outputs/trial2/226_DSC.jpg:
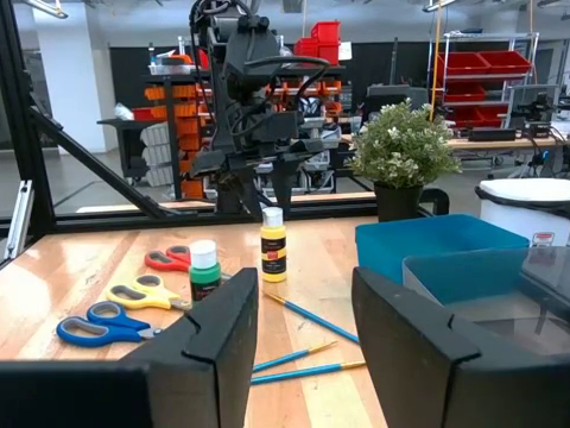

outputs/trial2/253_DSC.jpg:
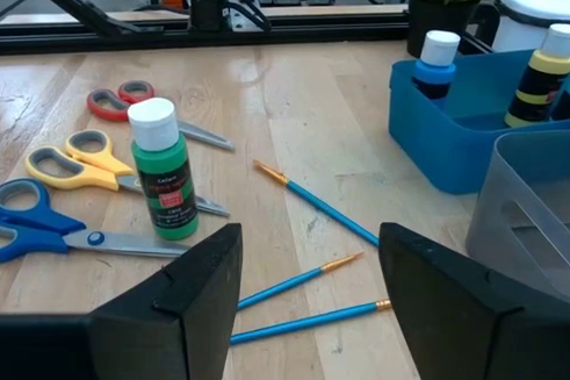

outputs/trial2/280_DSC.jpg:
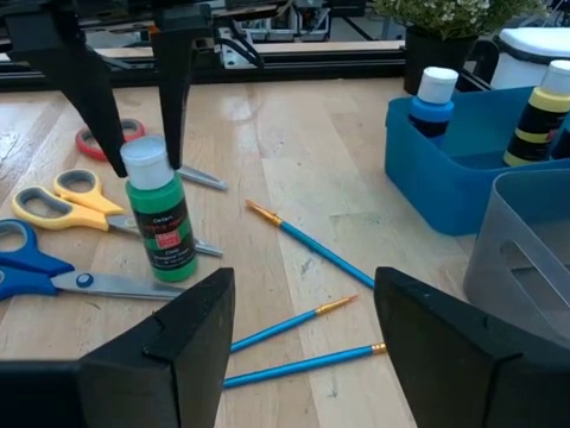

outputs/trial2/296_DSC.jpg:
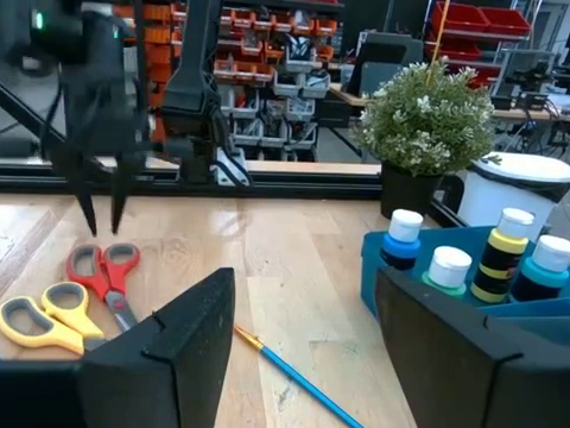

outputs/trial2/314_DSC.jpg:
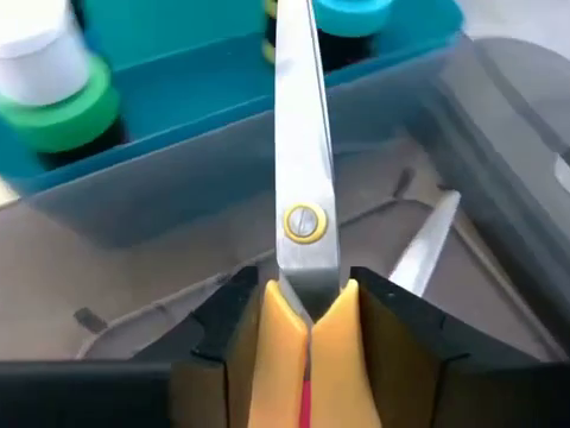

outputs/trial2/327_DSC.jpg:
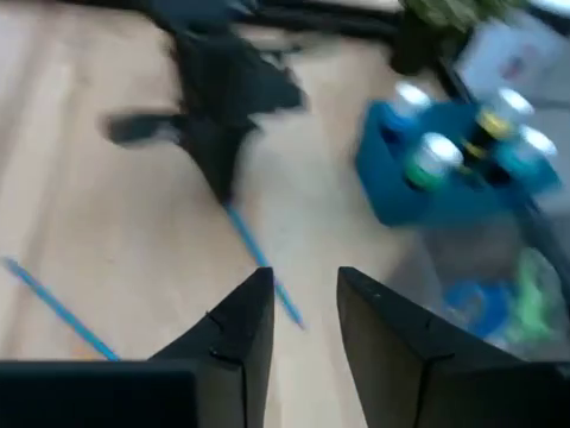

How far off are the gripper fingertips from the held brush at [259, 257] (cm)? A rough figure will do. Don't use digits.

twenty-four centimetres

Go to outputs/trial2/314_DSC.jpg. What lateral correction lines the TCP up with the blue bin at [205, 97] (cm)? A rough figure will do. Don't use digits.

left: four centimetres

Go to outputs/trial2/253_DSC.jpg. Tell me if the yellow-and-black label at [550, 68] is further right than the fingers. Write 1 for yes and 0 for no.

1

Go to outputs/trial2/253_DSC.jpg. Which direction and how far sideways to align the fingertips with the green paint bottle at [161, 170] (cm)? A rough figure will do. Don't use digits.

left: eight centimetres

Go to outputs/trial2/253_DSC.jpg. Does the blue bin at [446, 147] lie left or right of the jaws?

right

